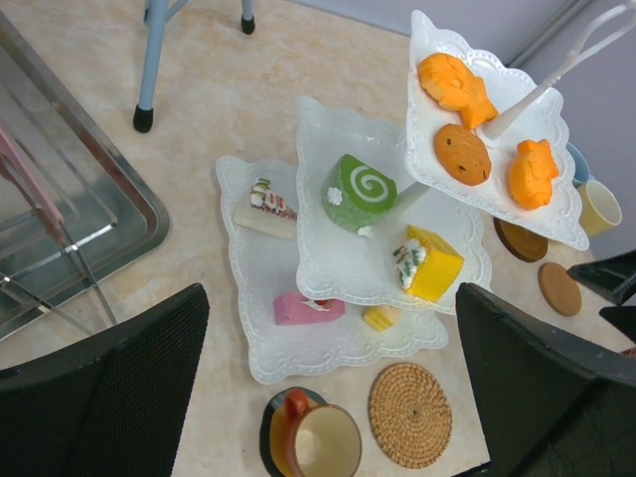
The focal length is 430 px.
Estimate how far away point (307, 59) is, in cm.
64.5
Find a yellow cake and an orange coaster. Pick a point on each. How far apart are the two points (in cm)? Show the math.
Yellow cake: at (379, 318), depth ~ 47.3 cm
Orange coaster: at (560, 288), depth ~ 69.1 cm
Difference across the image ~ 31.9 cm
Depth difference = 69.1 - 47.3 = 21.8 cm
Straight-line distance = sqrt(difference across the image**2 + depth difference**2) = sqrt(31.9**2 + 21.8**2) = 38.6 cm
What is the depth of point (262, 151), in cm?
52.8
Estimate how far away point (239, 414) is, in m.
0.386
